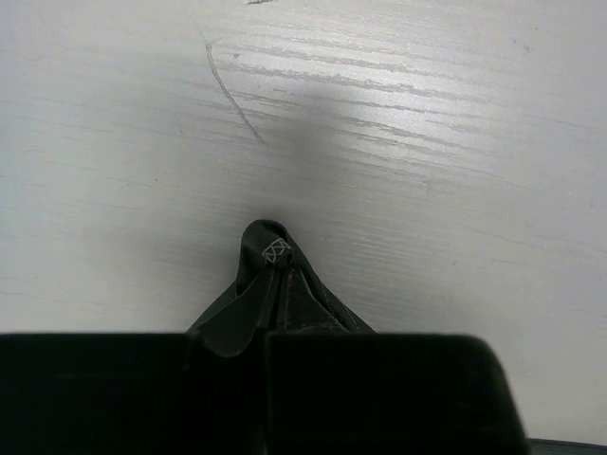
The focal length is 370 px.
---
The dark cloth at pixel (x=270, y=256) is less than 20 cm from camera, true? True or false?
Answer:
True
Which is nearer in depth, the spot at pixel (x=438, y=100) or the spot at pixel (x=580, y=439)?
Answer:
The spot at pixel (x=438, y=100)
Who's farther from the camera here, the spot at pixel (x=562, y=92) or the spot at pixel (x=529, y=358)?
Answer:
The spot at pixel (x=529, y=358)
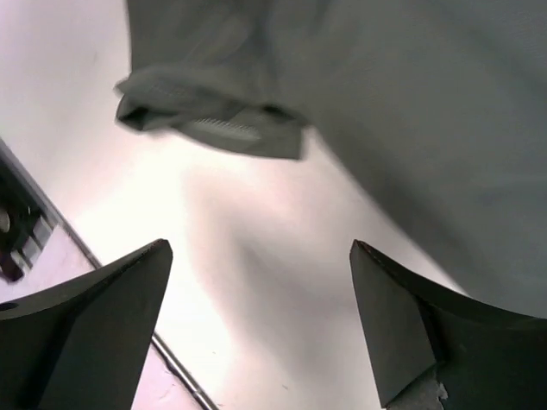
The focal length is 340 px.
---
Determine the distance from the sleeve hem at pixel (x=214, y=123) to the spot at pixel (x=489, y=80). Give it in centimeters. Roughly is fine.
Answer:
Approximately 15 cm
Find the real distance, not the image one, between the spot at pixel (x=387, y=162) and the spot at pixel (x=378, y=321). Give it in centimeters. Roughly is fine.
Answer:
Approximately 10 cm
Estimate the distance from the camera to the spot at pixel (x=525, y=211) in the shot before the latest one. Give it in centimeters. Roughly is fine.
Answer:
Approximately 14 cm
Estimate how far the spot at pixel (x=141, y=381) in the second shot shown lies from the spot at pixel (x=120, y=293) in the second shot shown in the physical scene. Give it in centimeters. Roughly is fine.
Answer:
Approximately 24 cm
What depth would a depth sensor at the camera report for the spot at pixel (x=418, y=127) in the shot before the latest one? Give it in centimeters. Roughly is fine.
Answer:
Approximately 13 cm
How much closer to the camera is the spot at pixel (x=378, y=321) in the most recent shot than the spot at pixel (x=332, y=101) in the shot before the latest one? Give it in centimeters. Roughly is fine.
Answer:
2 cm
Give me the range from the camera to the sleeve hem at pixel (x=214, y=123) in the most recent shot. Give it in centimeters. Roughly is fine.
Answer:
Approximately 22 cm
